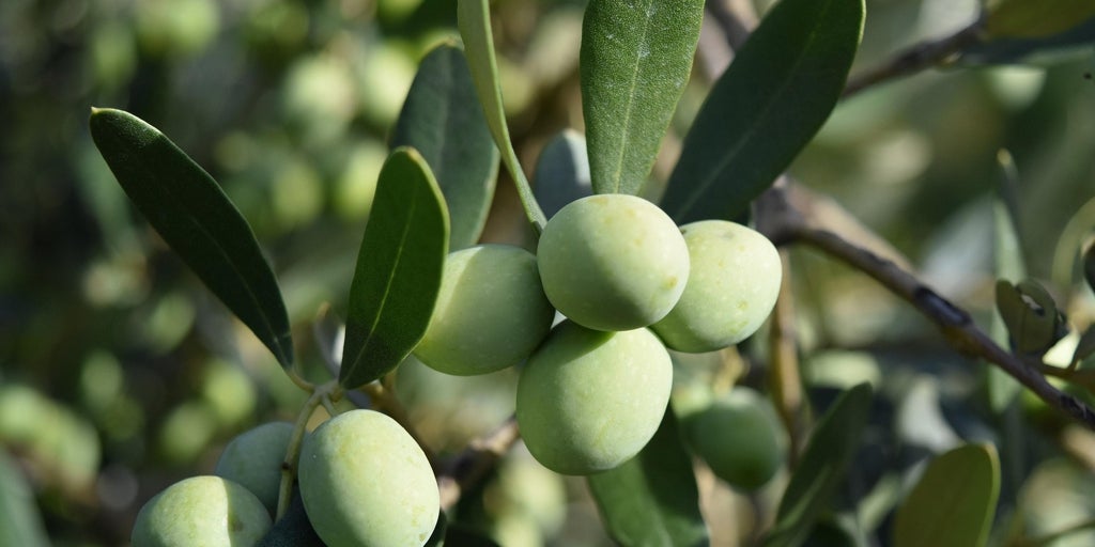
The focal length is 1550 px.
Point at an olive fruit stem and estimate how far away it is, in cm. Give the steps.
Location: (299, 439)
Edge pixels: (274, 519), (332, 379)
Span in pixels = sqrt((332 - 274)^2 + (519 - 379)^2) = 152 px
True span: about 1.9 cm
Depth = focal length * true span / span in pixels = 1550 * 1.9 / 152 = 19.4 cm
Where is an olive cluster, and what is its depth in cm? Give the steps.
Location: (602, 323)
Edge pixels: (438, 369), (776, 258)
Span in pixels = sqrt((776 - 438)^2 + (369 - 258)^2) = 356 px
True span: about 4.3 cm
Depth = focal length * true span / span in pixels = 1550 * 4.3 / 356 = 18.7 cm
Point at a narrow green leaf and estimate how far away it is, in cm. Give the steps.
Location: (195, 222)
Edge pixels: (103, 108), (291, 362)
Span in pixels = sqrt((291 - 103)^2 + (362 - 108)^2) = 316 px
True span: about 4.1 cm
Depth = focal length * true span / span in pixels = 1550 * 4.1 / 316 = 20.1 cm
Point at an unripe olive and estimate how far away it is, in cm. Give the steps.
Location: (592, 397)
Edge pixels: (528, 448), (660, 343)
Span in pixels = sqrt((660 - 528)^2 + (448 - 343)^2) = 169 px
True span: about 2.1 cm
Depth = focal length * true span / span in pixels = 1550 * 2.1 / 169 = 19.3 cm
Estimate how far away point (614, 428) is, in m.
0.188
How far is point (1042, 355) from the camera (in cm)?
21.6
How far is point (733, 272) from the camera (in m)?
0.192
